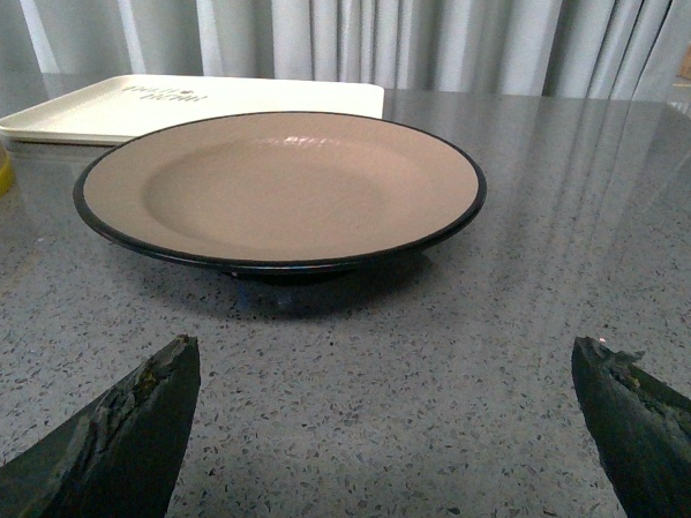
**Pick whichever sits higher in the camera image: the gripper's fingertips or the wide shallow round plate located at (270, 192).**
The wide shallow round plate located at (270, 192).

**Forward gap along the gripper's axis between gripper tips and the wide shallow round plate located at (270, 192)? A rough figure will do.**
About 21 centimetres.

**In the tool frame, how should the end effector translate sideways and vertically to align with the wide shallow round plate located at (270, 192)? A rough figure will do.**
Left 5 centimetres and down 5 centimetres.

